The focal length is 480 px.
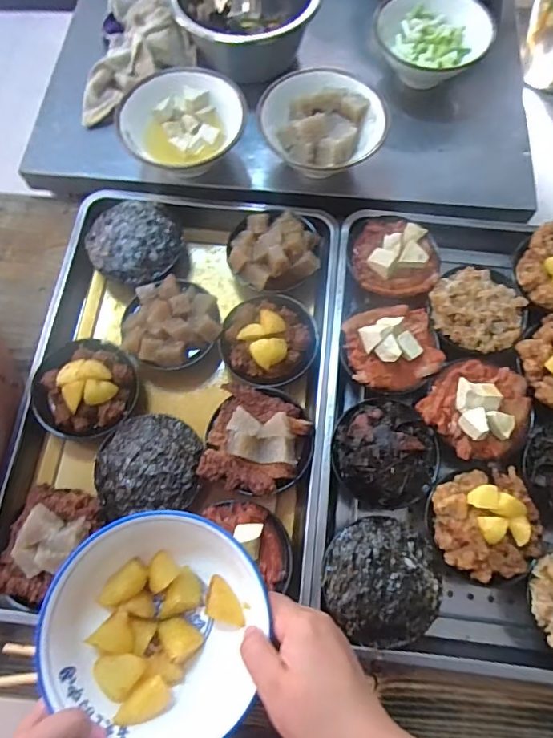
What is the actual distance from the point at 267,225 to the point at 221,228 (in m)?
0.088

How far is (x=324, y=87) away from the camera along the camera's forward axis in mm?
708

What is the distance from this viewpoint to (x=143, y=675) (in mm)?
343

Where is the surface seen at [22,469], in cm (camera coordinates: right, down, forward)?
(-32.8, 13.0, 61.5)

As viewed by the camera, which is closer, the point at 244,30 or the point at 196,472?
the point at 196,472

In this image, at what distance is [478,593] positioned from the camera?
59.1 cm

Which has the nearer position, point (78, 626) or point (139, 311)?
point (78, 626)

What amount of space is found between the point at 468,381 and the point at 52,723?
0.535 m

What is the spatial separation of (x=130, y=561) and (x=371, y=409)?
34.9 cm

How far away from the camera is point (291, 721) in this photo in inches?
11.28

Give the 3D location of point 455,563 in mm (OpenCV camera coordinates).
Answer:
(207, 225, 550)

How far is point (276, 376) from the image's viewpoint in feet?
2.118

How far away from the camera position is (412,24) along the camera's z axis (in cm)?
76.6

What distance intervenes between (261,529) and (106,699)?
24.4 centimetres

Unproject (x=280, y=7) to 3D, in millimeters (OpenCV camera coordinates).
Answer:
(7, -614, 808)

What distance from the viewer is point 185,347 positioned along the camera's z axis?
25.17 inches

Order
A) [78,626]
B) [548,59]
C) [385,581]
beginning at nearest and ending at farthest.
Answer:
[78,626] → [385,581] → [548,59]

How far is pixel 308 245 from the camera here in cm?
68.3

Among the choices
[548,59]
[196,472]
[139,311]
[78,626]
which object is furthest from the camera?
[548,59]

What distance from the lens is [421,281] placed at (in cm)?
67.5

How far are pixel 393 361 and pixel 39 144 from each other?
67.9cm

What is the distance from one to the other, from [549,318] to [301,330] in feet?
1.105

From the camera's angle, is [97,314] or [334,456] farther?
[97,314]
